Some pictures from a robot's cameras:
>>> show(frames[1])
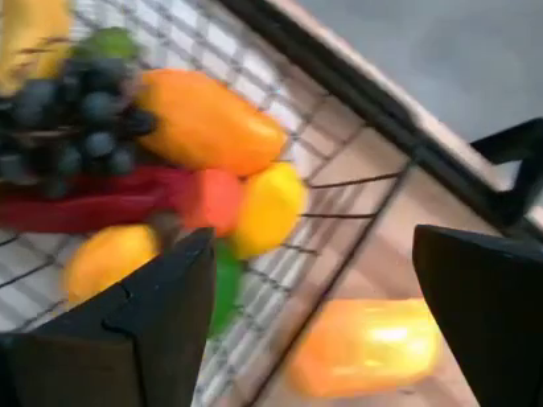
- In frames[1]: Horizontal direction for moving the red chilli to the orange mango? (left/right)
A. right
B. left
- A
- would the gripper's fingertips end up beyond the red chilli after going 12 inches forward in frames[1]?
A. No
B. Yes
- B
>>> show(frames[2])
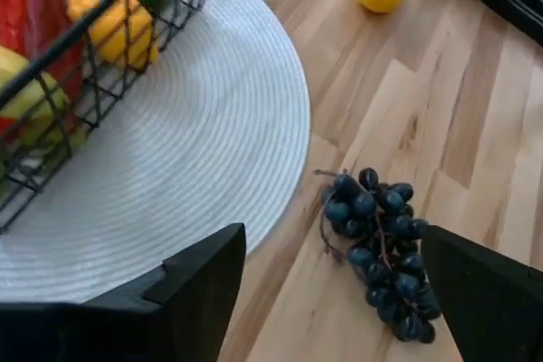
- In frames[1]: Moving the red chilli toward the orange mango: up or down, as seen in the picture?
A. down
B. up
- B
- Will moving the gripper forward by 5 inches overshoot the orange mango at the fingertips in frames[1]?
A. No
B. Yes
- A
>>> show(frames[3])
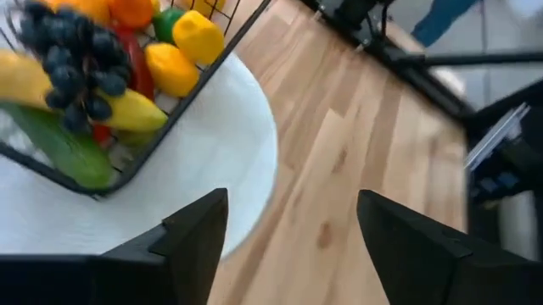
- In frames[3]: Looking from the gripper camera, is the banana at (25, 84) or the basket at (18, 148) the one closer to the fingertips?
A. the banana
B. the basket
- A
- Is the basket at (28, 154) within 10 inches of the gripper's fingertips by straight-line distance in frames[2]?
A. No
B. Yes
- B
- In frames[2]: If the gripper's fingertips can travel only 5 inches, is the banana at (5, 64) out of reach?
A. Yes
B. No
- A
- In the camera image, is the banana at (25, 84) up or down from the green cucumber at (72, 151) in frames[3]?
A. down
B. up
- B
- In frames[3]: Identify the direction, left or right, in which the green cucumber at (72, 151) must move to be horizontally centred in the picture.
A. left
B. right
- B
